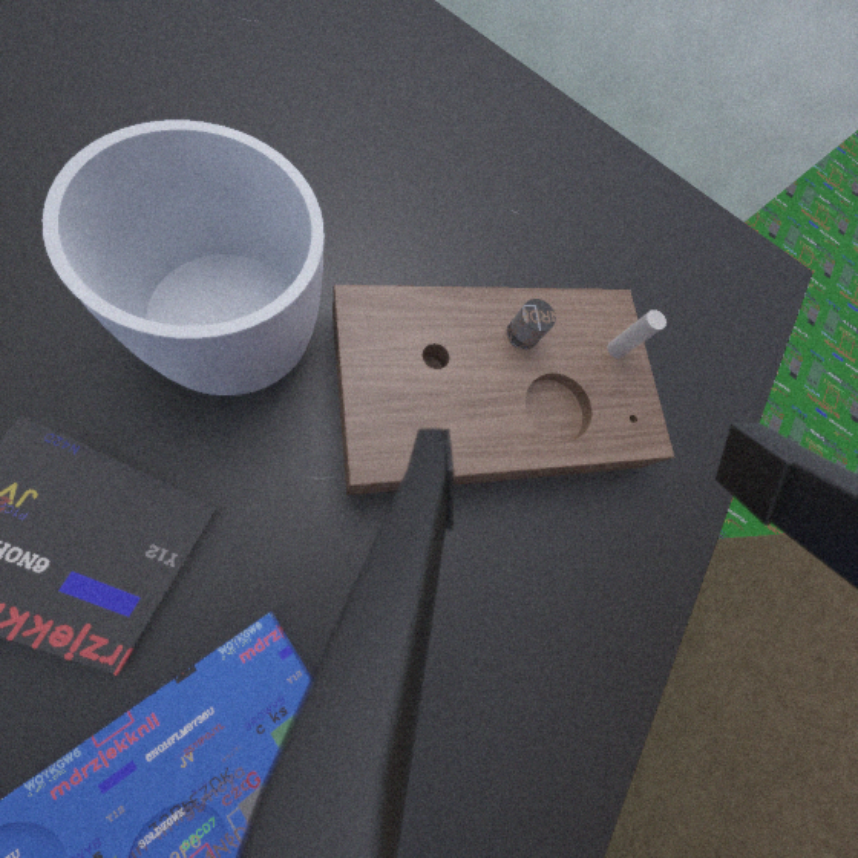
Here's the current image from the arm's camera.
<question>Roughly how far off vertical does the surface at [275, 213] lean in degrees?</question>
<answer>3 deg.</answer>
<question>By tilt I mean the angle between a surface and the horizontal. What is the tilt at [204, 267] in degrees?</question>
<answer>0 deg.</answer>
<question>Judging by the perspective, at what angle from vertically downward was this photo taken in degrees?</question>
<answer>21 deg.</answer>
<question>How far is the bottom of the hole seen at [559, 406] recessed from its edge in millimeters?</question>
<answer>10 millimeters.</answer>
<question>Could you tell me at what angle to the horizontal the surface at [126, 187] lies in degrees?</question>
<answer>89 deg.</answer>
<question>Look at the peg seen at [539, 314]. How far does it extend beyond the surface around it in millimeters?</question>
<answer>21 millimeters.</answer>
